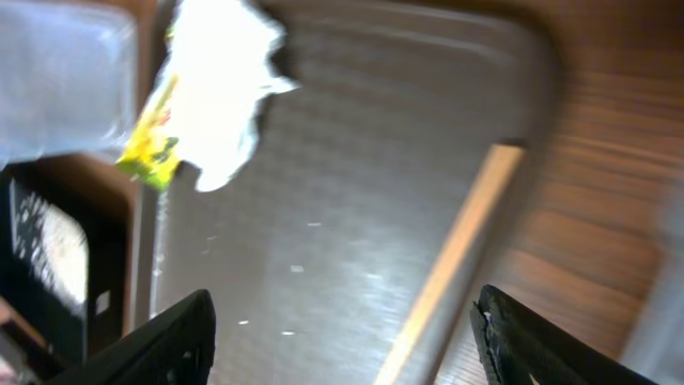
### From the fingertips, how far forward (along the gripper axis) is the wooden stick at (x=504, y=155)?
Still 109 mm.

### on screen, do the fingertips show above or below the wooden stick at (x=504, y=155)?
The fingertips appear below the wooden stick at (x=504, y=155) in the frame.

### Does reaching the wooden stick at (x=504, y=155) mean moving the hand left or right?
Right, as far as I can tell.

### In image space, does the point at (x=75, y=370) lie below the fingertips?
Yes.

